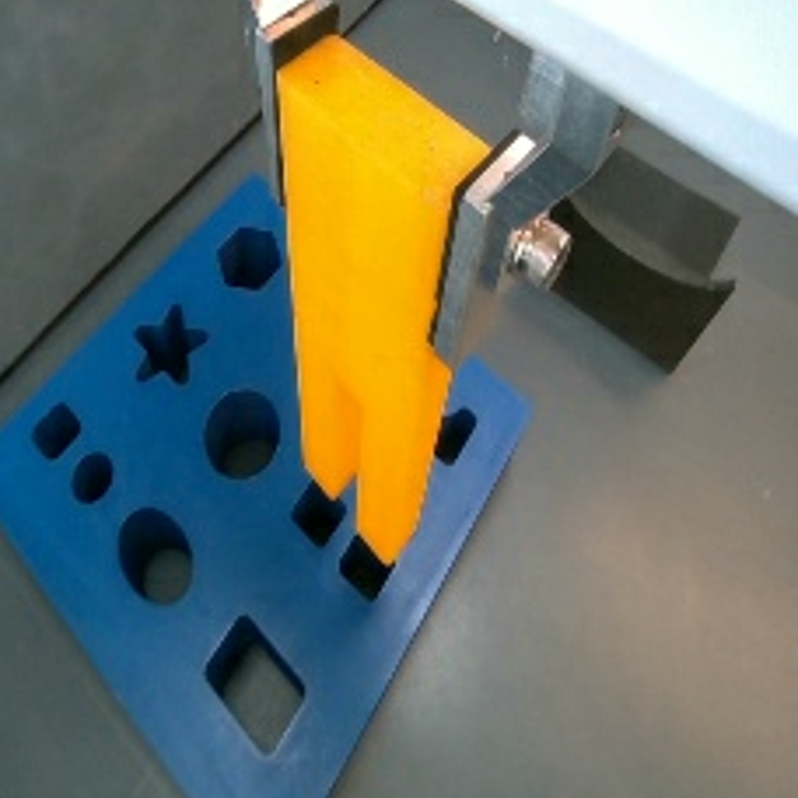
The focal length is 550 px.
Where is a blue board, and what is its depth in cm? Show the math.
Position in the image: (162, 460)
Edges: (88, 340), (406, 646)
Apparent size = √((406 - 88)² + (646 - 340)²) = 441 px
Actual size ≈ 22.7 cm
Depth = focal length · actual size / apparent size = 550 · 22.7 / 441 = 28.3 cm
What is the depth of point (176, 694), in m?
0.25
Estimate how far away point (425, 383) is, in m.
0.15
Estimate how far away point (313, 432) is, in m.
0.22
